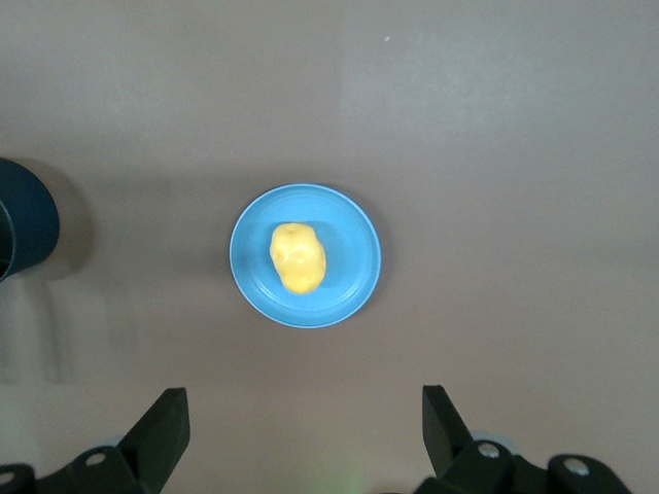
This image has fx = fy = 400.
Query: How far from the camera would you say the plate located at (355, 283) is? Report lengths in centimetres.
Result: Depth: 53.5 cm.
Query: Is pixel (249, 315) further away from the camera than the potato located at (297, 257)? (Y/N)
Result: Y
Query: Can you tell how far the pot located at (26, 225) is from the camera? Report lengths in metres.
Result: Estimated at 0.493 m.
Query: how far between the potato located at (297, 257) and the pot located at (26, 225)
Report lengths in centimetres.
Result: About 34.2 cm apart.
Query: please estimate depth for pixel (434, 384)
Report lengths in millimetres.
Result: Estimated at 580 mm.
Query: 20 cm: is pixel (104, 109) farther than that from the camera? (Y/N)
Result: Y
